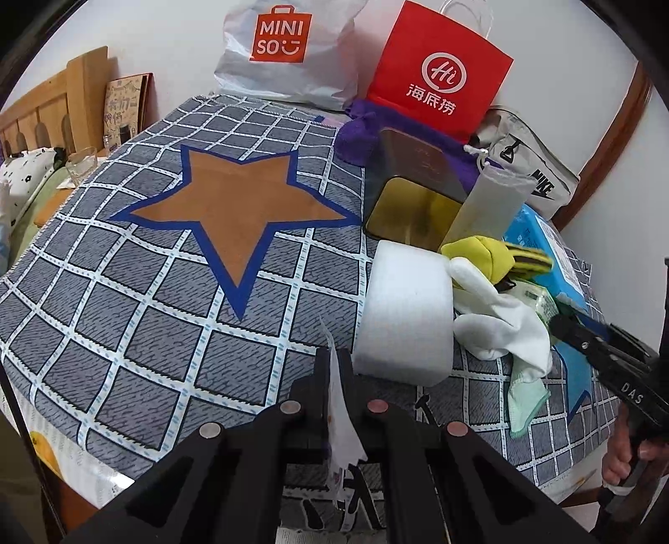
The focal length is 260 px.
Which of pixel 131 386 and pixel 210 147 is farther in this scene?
pixel 210 147

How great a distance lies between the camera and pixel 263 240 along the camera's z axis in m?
0.171

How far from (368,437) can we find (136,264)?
6.31 inches

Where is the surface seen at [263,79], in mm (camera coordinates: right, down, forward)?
(-107, -338, 297)

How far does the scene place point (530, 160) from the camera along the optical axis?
377mm

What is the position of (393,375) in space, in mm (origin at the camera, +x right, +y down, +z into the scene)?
(33, 44, 126)

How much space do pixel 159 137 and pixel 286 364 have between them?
281 millimetres

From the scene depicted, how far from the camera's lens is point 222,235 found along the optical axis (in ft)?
0.535

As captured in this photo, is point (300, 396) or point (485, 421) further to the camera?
point (485, 421)

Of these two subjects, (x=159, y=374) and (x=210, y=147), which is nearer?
(x=159, y=374)

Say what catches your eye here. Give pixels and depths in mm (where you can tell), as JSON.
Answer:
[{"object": "red paper bag", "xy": [439, 71]}, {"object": "white paper roll", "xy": [404, 310], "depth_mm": 128}, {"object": "glass", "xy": [84, 165]}, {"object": "white shopping bag", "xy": [284, 50]}, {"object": "thin white torn sheet", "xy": [341, 419], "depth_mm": 70}, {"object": "gold tin", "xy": [410, 201], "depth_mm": 174}]

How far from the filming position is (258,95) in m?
0.326

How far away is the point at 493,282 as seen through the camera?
5.52 inches

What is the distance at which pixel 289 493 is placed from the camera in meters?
0.088

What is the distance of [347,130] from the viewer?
0.812 feet

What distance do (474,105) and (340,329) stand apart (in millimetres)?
497

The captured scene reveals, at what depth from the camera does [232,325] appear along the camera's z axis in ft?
0.437

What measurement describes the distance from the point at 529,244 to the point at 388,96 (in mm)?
356
